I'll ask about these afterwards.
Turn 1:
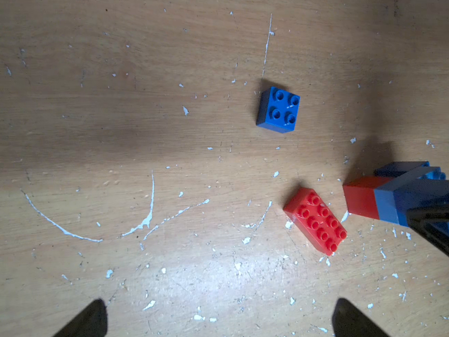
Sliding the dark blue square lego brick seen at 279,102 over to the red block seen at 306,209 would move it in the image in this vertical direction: down.
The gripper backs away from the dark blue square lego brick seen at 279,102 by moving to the left.
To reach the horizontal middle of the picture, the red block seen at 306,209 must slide left.
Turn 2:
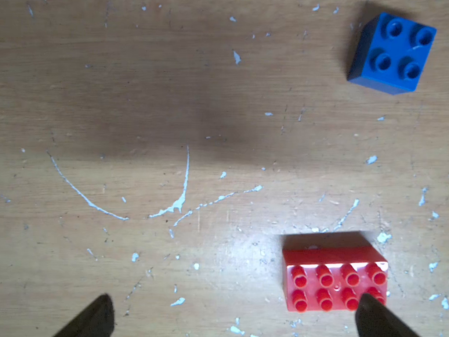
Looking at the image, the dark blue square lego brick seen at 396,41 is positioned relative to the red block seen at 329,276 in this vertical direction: up.
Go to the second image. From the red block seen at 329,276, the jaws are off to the left as seen in the photo.
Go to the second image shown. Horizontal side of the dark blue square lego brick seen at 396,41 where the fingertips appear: left
